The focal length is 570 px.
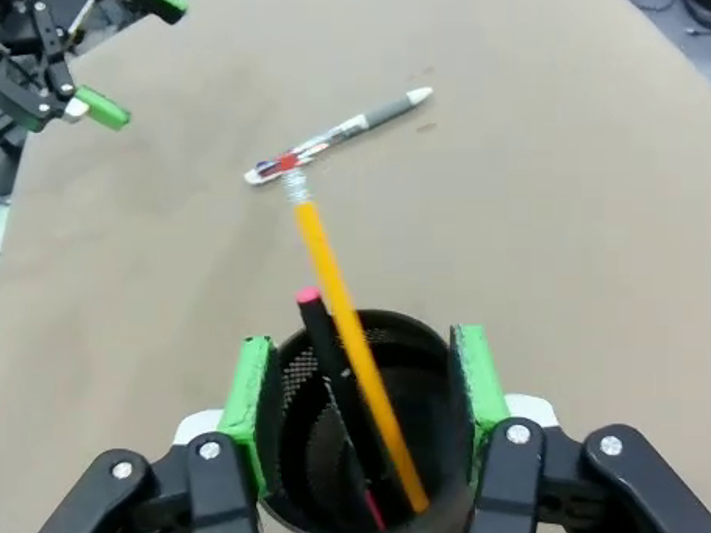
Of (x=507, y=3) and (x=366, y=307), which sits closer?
(x=366, y=307)

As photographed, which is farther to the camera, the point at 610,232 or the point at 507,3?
the point at 507,3

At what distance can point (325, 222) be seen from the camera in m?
0.353

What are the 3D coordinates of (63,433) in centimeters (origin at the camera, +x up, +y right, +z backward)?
(-11.5, -19.7, -33.7)

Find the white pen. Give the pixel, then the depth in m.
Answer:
[333,139], 0.378 m

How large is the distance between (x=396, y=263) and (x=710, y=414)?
188 mm

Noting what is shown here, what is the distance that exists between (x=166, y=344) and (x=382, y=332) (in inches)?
7.43

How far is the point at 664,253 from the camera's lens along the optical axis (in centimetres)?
26.9

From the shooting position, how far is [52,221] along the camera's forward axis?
45.7cm

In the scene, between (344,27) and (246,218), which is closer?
(246,218)

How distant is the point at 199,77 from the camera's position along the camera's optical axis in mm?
488

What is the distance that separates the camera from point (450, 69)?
15.15 inches

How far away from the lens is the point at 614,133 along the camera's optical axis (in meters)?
0.313

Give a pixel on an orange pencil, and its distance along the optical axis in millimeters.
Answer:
(349, 335), 193 millimeters

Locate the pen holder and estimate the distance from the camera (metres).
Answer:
[372,496], 0.197 metres

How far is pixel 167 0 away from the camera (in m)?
0.335

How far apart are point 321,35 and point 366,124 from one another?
0.136 meters

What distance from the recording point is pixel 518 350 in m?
0.272

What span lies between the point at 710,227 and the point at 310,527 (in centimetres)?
24.9

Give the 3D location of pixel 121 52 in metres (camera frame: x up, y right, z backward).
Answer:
(0.242, -0.270, -0.578)
